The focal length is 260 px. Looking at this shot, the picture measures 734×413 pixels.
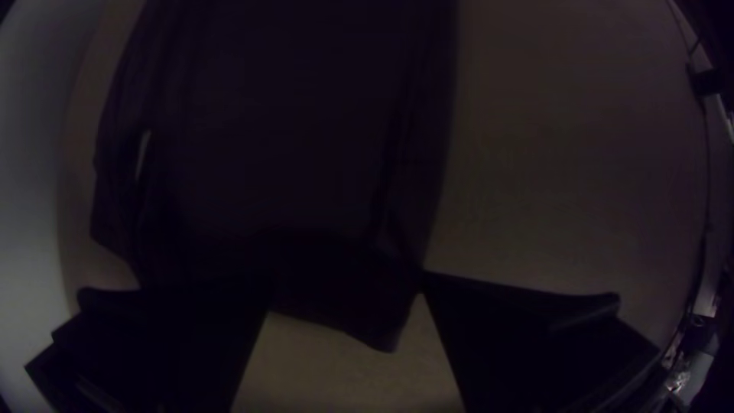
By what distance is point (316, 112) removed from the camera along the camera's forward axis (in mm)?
112

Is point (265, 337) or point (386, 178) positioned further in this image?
point (265, 337)

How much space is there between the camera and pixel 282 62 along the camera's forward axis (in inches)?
4.43

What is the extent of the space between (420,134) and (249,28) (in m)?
0.109

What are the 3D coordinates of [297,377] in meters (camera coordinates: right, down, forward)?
(-0.030, 0.098, 0.133)

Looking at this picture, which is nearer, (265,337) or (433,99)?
(433,99)

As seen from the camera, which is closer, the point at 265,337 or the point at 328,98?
the point at 328,98

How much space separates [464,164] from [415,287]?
2.29 inches

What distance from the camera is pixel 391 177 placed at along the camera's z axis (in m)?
0.111

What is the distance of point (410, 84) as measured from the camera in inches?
4.22

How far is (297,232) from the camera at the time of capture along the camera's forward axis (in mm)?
114

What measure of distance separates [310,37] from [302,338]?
15.7cm

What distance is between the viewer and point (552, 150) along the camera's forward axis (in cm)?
9.9

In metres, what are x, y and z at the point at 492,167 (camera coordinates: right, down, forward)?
(0.065, -0.020, 0.106)

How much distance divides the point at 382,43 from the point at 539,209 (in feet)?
0.358

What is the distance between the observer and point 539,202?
103 mm

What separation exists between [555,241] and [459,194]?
60 millimetres

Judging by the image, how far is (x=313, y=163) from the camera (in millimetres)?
111

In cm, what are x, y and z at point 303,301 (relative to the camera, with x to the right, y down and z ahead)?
(-2.2, 4.4, 12.3)

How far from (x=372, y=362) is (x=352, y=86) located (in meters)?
0.138

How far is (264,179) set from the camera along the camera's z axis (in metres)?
0.114
